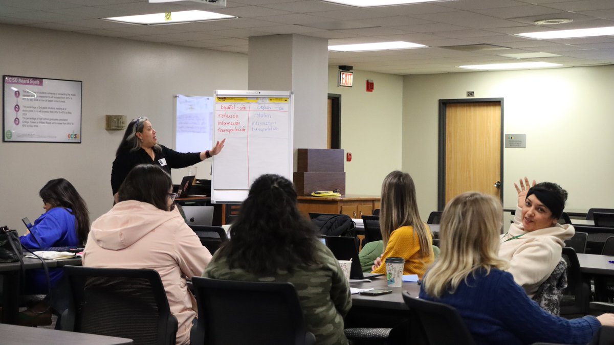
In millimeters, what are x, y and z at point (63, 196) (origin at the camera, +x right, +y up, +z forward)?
(-1579, -156, 4863)

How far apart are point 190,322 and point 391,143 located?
32.0 feet

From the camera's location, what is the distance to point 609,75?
1072 cm

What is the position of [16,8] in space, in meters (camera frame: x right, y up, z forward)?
(-2.67, 1.51, 6.90)

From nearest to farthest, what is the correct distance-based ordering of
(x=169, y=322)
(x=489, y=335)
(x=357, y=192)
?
(x=489, y=335) < (x=169, y=322) < (x=357, y=192)

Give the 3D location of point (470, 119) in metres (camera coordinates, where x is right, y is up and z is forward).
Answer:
(2.66, 0.85, 12.15)

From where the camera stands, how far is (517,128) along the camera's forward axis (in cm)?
1159

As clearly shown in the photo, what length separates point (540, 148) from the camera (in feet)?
37.2

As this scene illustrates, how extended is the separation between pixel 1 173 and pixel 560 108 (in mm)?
7755

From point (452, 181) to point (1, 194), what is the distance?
7196 millimetres

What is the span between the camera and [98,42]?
28.1 feet

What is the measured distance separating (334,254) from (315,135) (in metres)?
4.99

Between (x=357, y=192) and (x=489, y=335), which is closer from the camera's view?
(x=489, y=335)

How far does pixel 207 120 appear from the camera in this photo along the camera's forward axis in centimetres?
971

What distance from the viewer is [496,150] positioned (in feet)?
39.0

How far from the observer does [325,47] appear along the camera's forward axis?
8.68m

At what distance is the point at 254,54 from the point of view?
8.59 meters

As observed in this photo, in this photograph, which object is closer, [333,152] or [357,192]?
[333,152]

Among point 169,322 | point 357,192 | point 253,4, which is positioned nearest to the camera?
point 169,322

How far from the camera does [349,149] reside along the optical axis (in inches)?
462

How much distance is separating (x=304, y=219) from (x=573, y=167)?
9273mm

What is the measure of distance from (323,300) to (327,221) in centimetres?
304

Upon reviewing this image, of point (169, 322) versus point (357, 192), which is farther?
point (357, 192)
